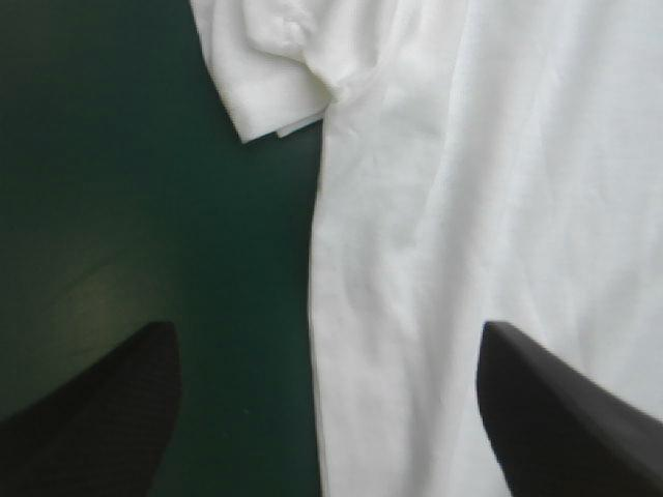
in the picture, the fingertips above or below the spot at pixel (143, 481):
above
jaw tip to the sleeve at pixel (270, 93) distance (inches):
5
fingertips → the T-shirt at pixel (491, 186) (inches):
5
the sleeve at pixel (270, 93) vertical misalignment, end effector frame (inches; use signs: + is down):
-2
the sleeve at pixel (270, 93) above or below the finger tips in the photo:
above
